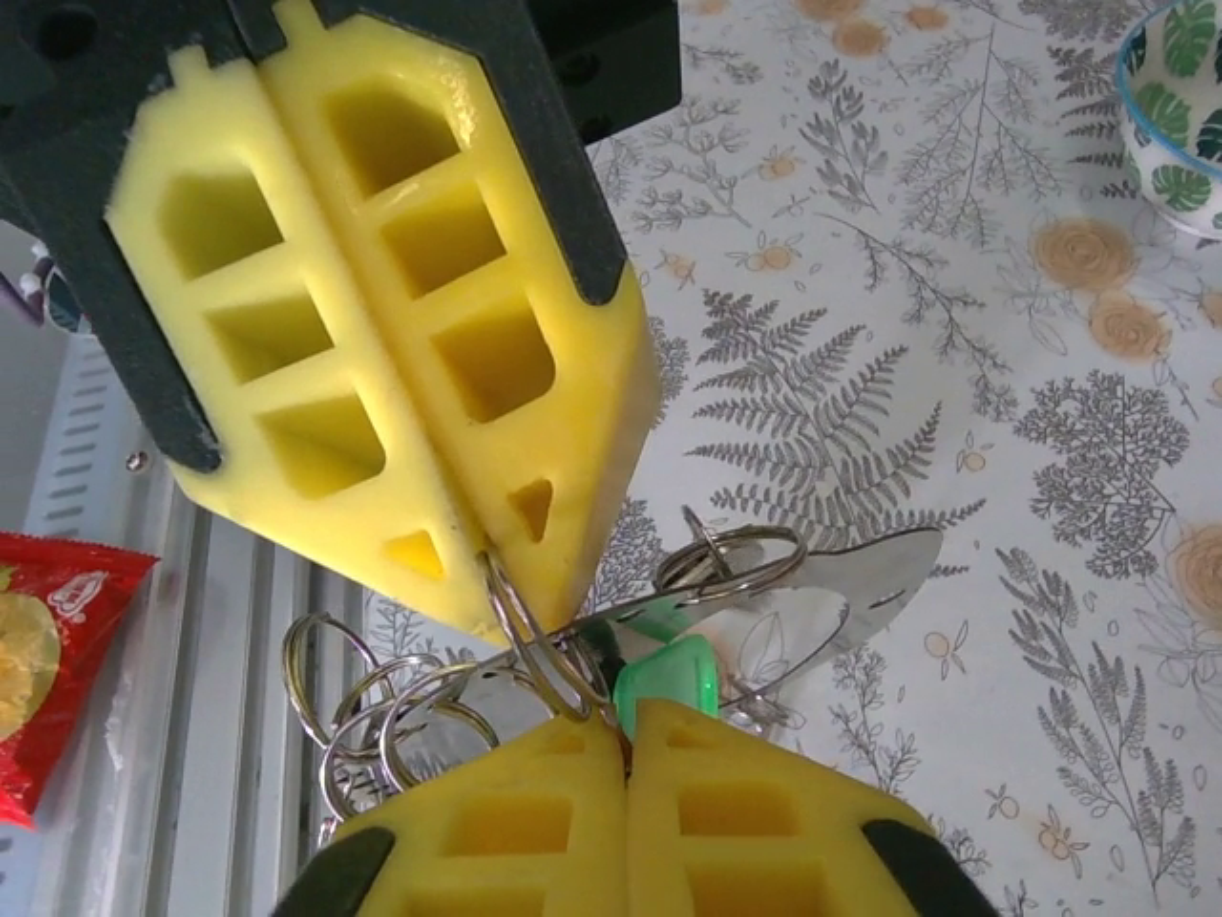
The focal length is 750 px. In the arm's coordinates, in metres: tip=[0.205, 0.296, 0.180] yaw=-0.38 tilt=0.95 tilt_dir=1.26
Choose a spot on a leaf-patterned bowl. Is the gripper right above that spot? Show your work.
Leaf-patterned bowl: at (1169, 62)
Where the gripper would land: (676, 818)
Error right in the image ≈ 0.227 m
Error up in the image ≈ 0.281 m
Image right, in the arm's axes = (cos(yaw), sin(yaw)) = (cos(-0.38), sin(-0.38)) = (0.929, -0.371)
Image up, in the arm's axes = (-sin(yaw), cos(yaw)) = (0.371, 0.929)
Move = error right × image right + error up × image up = 0.227 × (0.929, -0.371) + 0.281 × (0.371, 0.929) = (0.315, 0.177) m
Target = tip + move = (0.205, 0.296) + (0.315, 0.177) = (0.520, 0.473) m
Length of the move = √(0.315² + 0.177²) = 0.361 m
Lined up (within 0.02 m)? 0.361 ≥ 0.02, so no
